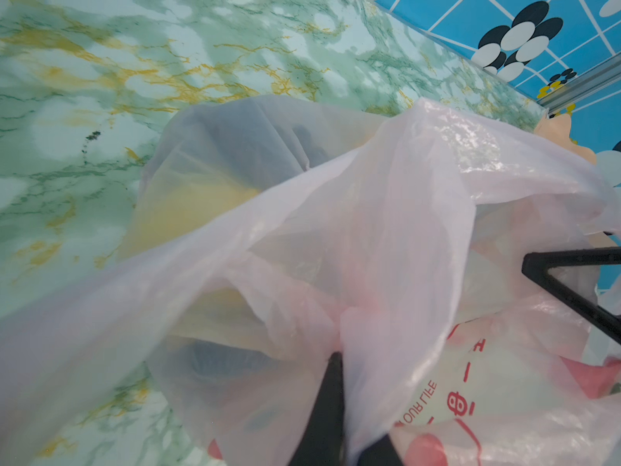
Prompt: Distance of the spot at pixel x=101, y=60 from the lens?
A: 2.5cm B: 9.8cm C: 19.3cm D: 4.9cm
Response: C

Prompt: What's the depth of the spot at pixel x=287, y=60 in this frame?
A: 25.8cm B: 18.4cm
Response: A

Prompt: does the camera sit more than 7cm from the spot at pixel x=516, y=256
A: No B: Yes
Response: B

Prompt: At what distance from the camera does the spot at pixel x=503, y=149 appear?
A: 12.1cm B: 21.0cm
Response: A

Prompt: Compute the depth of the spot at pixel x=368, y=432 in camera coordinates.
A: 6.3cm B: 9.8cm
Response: A

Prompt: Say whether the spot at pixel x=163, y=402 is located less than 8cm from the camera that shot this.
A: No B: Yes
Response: A

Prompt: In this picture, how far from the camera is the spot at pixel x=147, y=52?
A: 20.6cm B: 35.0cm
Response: A

